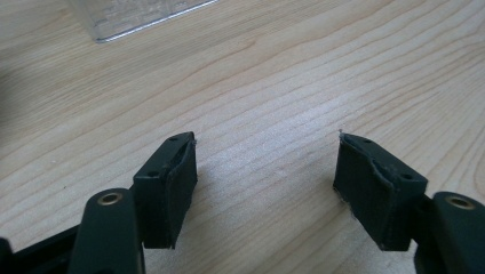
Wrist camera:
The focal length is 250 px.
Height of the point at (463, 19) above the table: 0cm
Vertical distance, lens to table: 10cm
